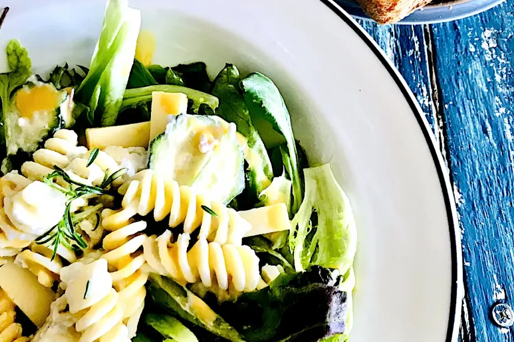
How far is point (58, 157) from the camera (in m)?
0.279
